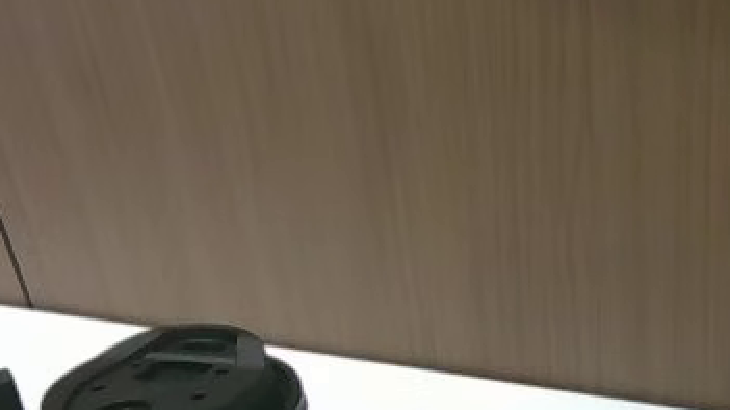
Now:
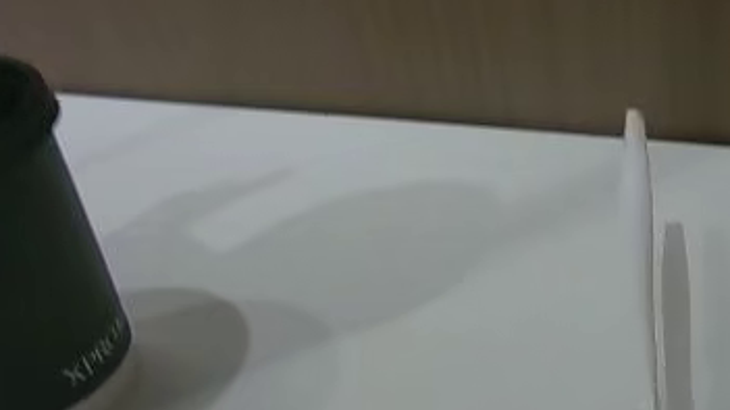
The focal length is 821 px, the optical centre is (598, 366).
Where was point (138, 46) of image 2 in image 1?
[286, 303]
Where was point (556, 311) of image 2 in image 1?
out of view
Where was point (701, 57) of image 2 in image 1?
out of view
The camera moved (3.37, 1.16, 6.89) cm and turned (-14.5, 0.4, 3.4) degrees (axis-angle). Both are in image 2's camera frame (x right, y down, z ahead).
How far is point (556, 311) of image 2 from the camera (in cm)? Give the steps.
Same point in image 1: out of view, so can't triangulate
Depth by eye ≈ 26.2 cm
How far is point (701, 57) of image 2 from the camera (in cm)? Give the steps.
Same point in image 1: out of view, so can't triangulate
Depth by eye ≈ 34.7 cm
